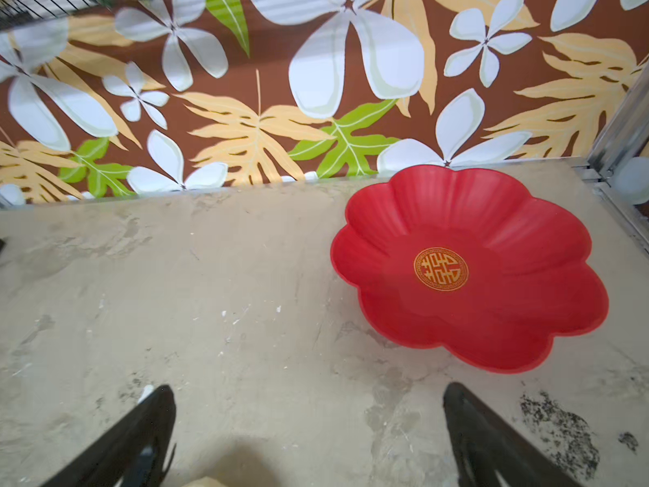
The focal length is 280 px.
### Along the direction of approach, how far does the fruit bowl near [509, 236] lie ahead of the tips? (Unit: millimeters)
Approx. 236 millimeters

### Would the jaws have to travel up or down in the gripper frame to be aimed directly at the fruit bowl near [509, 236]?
Down

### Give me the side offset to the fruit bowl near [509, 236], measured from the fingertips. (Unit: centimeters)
24.8 centimeters right

